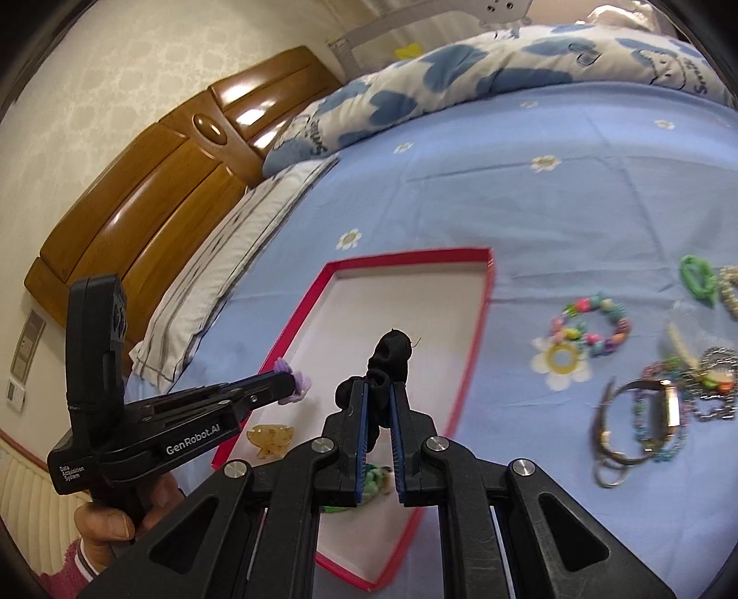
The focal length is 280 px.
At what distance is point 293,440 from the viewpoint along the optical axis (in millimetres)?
243

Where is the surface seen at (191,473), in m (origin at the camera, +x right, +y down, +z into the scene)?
(-0.246, 0.210, 0.278)

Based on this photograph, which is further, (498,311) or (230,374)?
(230,374)

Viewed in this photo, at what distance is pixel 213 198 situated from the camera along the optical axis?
84.1 centimetres

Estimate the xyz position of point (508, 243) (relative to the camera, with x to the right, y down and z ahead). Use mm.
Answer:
(137, -75, 264)

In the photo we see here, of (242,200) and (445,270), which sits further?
(242,200)

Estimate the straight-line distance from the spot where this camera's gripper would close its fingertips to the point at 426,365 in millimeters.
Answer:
108

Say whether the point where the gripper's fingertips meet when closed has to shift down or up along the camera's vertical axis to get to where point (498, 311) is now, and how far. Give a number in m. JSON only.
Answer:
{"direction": "up", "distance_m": 0.041}

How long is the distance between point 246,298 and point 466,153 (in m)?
0.474

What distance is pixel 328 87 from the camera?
1.186 m

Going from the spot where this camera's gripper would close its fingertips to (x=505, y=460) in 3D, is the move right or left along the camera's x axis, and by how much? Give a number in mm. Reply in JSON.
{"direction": "right", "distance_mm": 83}

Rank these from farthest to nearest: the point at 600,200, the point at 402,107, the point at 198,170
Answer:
1. the point at 198,170
2. the point at 402,107
3. the point at 600,200

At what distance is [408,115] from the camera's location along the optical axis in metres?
0.661

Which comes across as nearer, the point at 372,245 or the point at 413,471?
the point at 413,471

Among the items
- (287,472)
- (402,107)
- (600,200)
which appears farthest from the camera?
(402,107)

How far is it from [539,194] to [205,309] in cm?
60.8

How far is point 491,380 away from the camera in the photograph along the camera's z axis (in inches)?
7.65

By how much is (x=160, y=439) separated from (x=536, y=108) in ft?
2.415

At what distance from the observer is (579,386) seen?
0.506 feet

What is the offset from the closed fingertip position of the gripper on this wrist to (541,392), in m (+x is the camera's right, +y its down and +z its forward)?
(0.113, 0.016, 0.039)

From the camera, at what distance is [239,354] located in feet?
1.254

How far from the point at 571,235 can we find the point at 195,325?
2.057 feet

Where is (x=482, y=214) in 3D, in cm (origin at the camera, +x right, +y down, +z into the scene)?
(12.8, -12.3, 31.0)

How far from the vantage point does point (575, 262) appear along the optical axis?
0.210 metres

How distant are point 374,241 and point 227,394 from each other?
288 millimetres

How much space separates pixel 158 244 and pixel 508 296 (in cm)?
97.7

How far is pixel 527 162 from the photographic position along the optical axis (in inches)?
12.74
